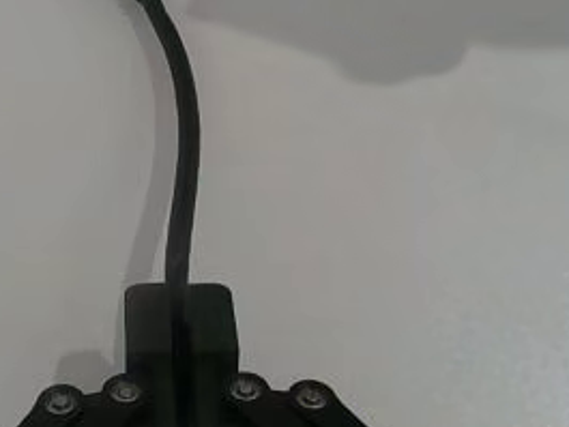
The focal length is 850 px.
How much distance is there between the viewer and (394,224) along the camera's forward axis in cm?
21.7

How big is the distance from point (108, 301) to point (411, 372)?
70 mm

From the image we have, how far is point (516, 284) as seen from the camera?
0.215 m

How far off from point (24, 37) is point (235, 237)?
0.269 ft

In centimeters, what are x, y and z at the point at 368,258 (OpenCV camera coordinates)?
(1.9, 1.1, 21.0)

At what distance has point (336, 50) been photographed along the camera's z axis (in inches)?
9.61

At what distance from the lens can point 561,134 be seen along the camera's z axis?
0.243m

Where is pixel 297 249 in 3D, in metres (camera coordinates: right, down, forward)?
(0.002, 0.009, 0.207)

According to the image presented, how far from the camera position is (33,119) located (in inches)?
8.33

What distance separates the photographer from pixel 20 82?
217mm

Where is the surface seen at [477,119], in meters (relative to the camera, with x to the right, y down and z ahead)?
(0.051, -0.025, 0.240)

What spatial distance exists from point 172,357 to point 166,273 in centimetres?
3.2

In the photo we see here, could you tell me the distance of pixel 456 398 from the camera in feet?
0.641

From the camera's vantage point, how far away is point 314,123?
22.9 cm

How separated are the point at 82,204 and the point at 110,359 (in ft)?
0.134

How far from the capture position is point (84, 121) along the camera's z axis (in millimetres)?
214

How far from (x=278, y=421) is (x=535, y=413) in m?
0.080

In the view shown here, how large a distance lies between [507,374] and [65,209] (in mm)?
110
